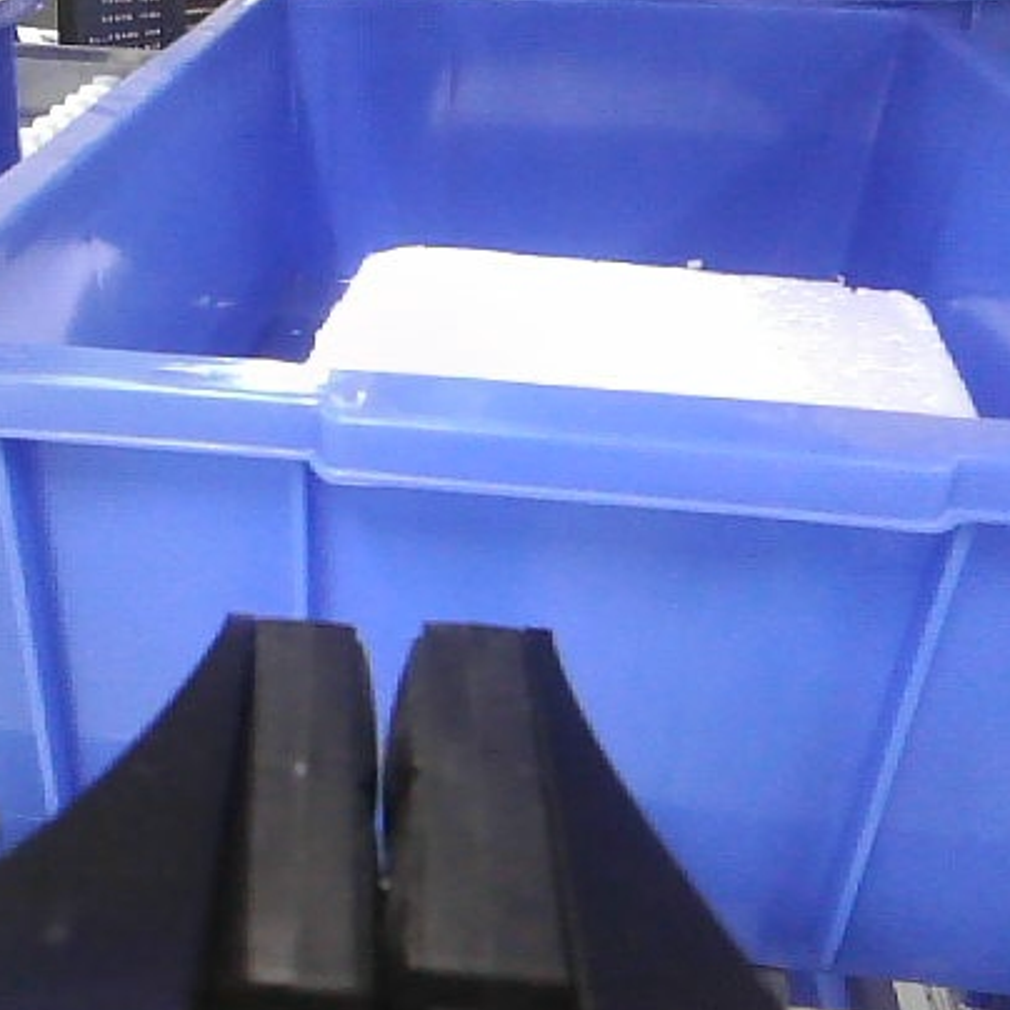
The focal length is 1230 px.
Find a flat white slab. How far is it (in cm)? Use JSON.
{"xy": [653, 328], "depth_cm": 49.6}
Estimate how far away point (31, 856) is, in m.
0.078
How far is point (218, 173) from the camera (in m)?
0.548
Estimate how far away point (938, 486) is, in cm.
23.1
